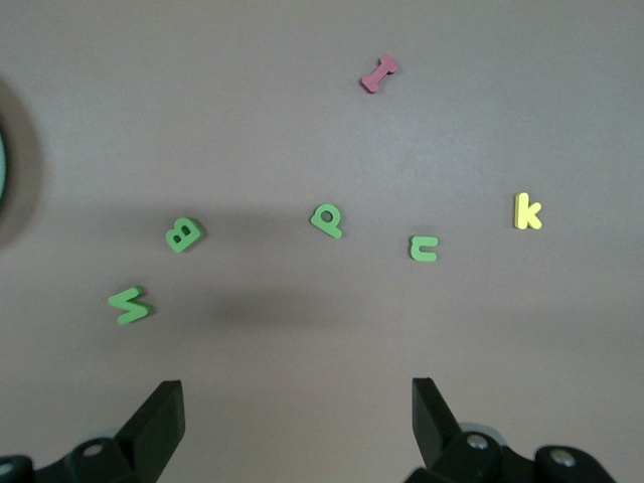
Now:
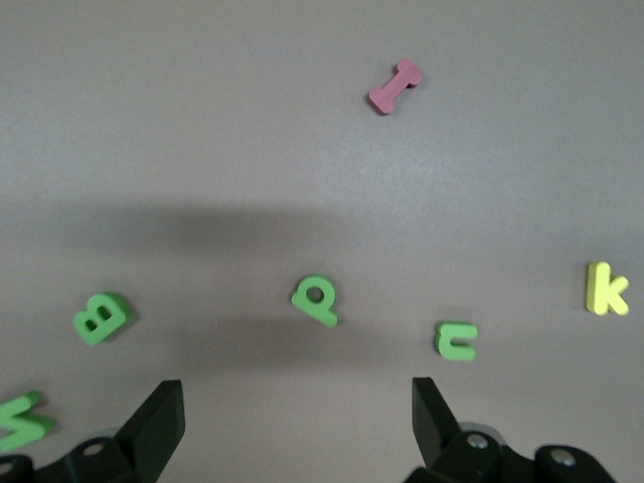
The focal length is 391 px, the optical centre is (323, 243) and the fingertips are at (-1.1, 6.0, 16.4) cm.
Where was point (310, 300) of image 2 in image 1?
[323, 220]
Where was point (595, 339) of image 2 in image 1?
[520, 247]
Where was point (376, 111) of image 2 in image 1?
[367, 90]
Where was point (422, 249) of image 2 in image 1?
[399, 185]
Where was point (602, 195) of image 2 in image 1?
[524, 146]
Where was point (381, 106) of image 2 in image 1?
[370, 87]
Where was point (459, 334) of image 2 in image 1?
[425, 243]
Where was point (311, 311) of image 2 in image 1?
[324, 228]
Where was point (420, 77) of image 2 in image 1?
[396, 67]
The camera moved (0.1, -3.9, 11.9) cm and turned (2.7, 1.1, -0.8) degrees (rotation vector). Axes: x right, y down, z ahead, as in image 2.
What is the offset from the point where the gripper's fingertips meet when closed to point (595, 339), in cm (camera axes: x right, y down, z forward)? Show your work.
In image 1: (520, 247)
Lens distortion: small
Corrected for the turn = (520, 247) rotated by (-2.7, -1.1, 0.8) degrees = (511, 268)
Shift in x = 511 − 595 = -84 px
Pixels from centre = 511 − 323 = 188 px
Depth = (focal length × move right − pixels from centre × move ahead) ÷ shift = (391 × 0.1 − 188 × 11.9) ÷ (-84) = (39.1 − 2237.2) ÷ (-84) = -2198.1 ÷ (-84) = 26.2 cm
Right of the camera ≈ 18.4 cm
Down from the camera ≈ 6.6 cm
Offset = (right, down, depth) − fingertips = (18.4, 6.6, 26.2) − (-1.1, 6.0, 16.4) = (19.5, 0.6, 9.8) cm
Between the fingers? no
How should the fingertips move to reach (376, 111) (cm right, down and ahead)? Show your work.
In image 1: (367, 90)
Lens distortion: small, but the shift is too small to rely on once the turn is undone
Depth by eye ≈ 23.7 cm
Right of the camera = (x − centre x) × depth ÷ focal length = (376 − 323) × 23.7 ÷ 391 = 3.2 cm
Down from the camera = (y − centre y) × depth ÷ focal length = (111 − 243) × 23.7 ÷ 391 = -8.0 cm
Offset = (right, down, depth) − fingertips = (3.2, -8.0, 23.7) − (-1.1, 6.0, 16.4) = (4.3, -14.0, 7.3) cm
Between the fingers? no
